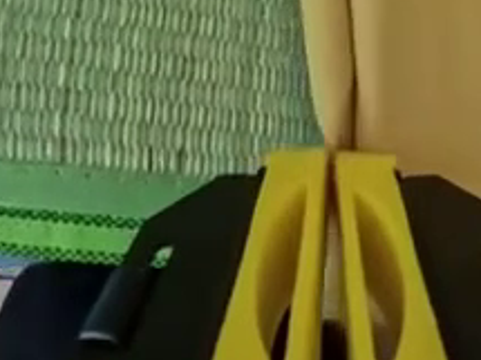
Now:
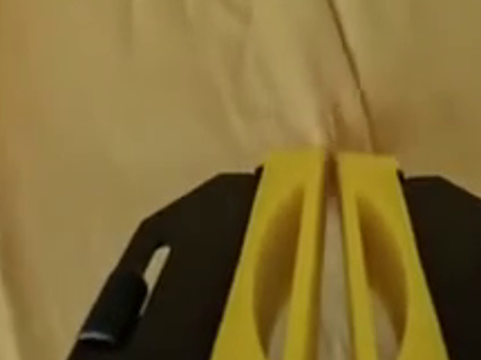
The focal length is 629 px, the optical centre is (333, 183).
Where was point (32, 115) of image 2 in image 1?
out of view
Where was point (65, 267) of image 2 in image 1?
out of view
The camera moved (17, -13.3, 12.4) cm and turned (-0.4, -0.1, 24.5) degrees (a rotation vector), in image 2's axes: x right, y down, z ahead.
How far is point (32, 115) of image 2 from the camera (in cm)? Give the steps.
Same point in image 1: out of view, so can't triangulate
Estimated depth ≈ 19.4 cm
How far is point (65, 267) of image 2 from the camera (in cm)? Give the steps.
Same point in image 1: out of view, so can't triangulate
Estimated depth ≈ 19.0 cm
